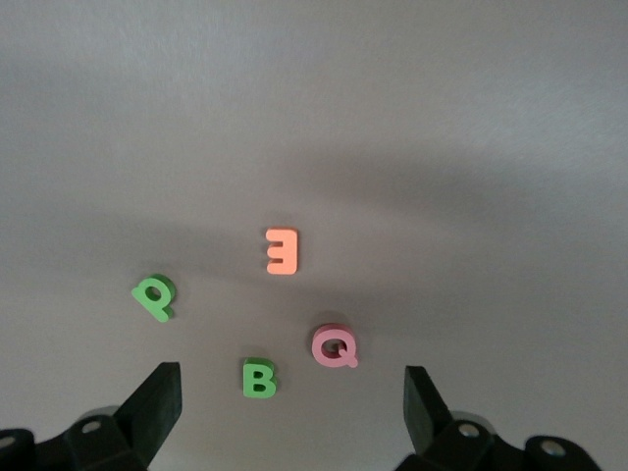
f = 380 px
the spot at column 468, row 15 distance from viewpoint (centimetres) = 21.6
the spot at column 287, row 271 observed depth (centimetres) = 25.7
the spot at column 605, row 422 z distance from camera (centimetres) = 30.9
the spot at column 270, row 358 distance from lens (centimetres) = 28.8
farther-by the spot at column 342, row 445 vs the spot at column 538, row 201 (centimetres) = 6.5
